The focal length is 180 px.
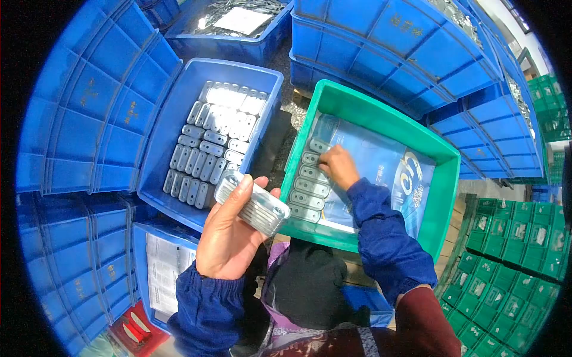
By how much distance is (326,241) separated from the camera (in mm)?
362

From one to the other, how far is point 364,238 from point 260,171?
0.47m

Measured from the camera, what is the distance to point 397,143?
0.49 meters

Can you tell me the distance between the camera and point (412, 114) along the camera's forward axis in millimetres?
529

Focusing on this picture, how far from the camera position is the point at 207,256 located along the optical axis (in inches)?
6.49

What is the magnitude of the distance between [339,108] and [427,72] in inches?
10.99

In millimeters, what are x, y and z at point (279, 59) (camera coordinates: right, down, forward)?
(-97, -656, 771)

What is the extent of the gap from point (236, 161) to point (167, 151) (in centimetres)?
30.0

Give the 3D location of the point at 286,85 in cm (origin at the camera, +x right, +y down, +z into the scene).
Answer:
(-5.7, -49.6, 79.6)

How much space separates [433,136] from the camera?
14.47 inches

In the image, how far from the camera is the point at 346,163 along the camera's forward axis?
404mm

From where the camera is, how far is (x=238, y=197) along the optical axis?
0.18 meters

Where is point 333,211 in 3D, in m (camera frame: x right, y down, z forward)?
(0.100, 0.068, 0.511)

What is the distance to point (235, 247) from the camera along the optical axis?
19.5cm

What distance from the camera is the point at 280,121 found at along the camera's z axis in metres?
0.65
